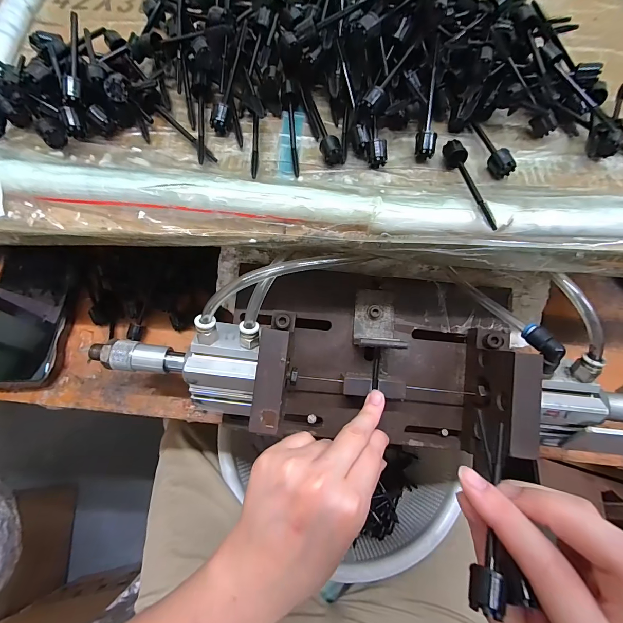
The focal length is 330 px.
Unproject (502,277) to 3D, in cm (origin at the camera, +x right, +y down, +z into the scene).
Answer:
(18.2, -3.2, 31.4)

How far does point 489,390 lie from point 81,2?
49.6cm

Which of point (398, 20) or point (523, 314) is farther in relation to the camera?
point (523, 314)

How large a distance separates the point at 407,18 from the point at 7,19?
1.064 ft

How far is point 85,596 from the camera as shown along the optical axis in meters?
0.673

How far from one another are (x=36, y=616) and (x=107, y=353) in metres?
0.751

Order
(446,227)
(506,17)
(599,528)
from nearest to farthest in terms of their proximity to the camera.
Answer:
(599,528), (446,227), (506,17)

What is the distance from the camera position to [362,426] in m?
0.226

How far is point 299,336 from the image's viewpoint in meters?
0.294

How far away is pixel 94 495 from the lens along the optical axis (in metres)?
0.873

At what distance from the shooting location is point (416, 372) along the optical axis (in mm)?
293

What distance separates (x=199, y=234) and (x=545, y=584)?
251 mm

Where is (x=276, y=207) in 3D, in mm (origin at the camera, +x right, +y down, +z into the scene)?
(-23, -67, 212)

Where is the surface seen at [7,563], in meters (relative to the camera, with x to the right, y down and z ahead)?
(-0.543, 0.450, 0.589)

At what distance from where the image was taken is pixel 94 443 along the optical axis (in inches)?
35.00

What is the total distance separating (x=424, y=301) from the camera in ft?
0.972

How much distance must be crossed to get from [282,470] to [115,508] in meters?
0.951

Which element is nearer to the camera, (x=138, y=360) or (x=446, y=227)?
(x=446, y=227)

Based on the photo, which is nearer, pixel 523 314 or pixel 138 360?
pixel 138 360

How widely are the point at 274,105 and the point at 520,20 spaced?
198 mm

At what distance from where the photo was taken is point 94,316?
13.02 inches

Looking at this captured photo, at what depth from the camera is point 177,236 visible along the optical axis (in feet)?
0.725

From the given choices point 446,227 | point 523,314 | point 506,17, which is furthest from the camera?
point 523,314
